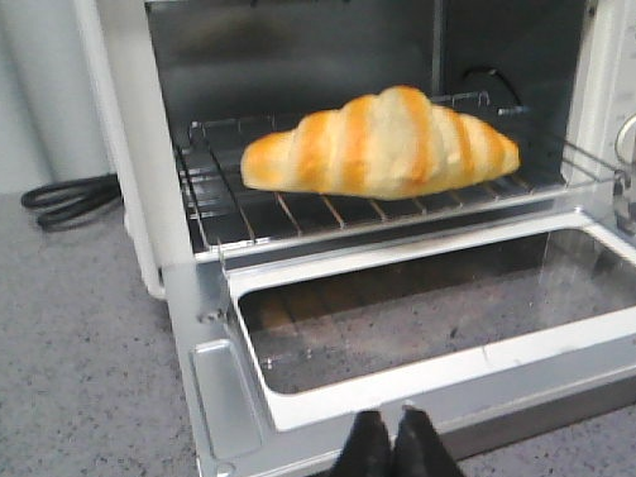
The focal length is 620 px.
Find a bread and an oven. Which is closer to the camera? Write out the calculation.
Bread: at (390, 146), depth ≈ 31.3 cm
Oven: at (508, 306), depth ≈ 38.1 cm
Comparison: 31.3 < 38.1
Answer: bread
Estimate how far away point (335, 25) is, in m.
0.530
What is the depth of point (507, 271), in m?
0.418
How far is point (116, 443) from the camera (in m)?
0.292
